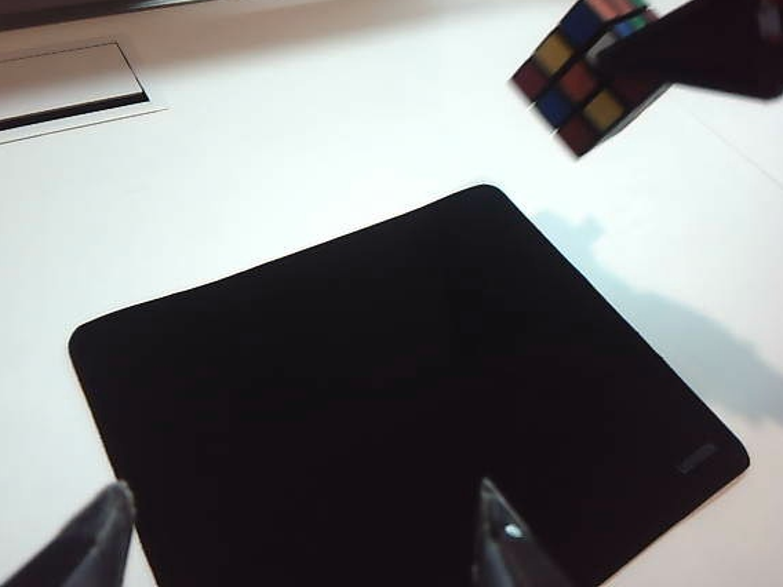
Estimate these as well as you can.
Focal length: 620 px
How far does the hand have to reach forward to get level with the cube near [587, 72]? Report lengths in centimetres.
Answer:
25.5 centimeters.
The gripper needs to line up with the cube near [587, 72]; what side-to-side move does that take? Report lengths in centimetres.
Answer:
11.9 centimeters to the right.
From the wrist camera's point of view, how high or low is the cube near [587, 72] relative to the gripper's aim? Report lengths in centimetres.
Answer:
0.9 centimeters up.
